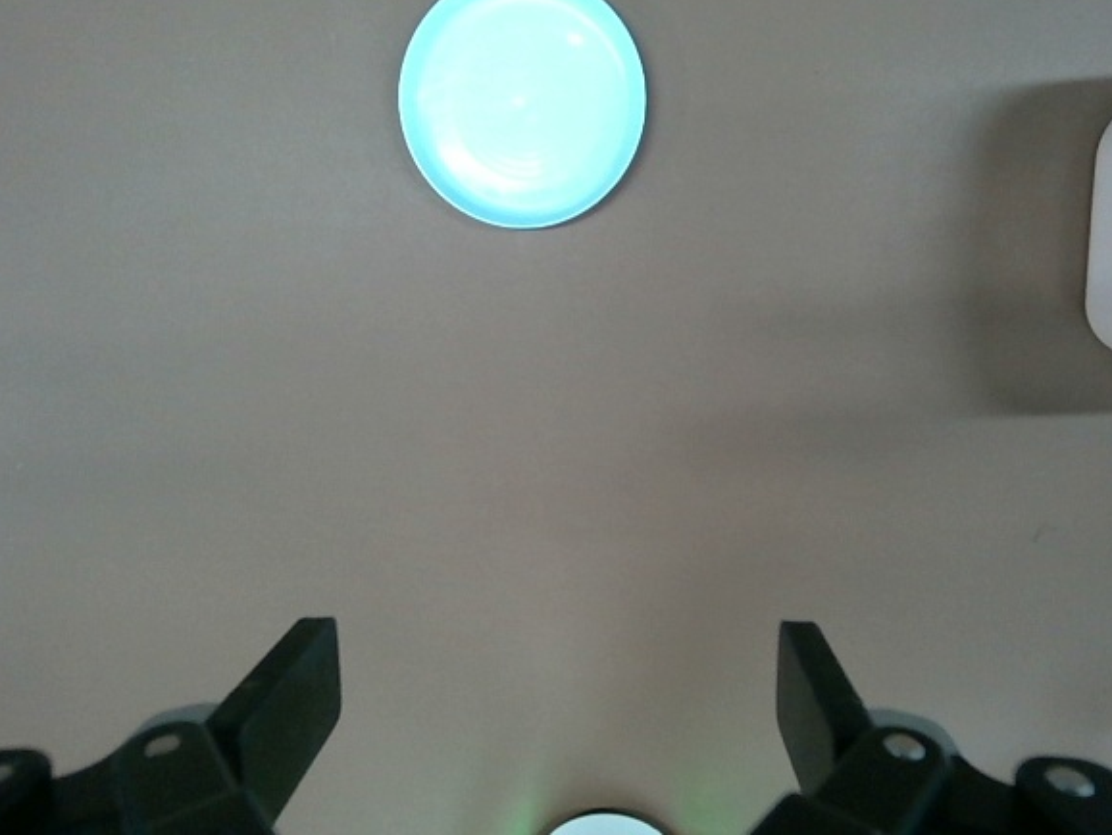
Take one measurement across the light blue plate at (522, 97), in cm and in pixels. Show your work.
True span ≈ 18.6 cm
Edge pixels: (410, 154), (634, 42)
Apparent span = √((634 - 410)² + (154 - 42)²) = 250 px
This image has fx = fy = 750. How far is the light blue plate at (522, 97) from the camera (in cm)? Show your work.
Depth = focal length · true span / apparent span = 750 · 18.6 / 250 = 55.8 cm
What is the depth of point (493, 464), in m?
0.629
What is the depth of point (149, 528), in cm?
65.4
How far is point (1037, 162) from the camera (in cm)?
56.2
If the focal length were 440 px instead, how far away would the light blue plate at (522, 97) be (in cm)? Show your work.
Depth = focal length · true span / apparent span = 440 · 18.6 / 250 = 32.7 cm
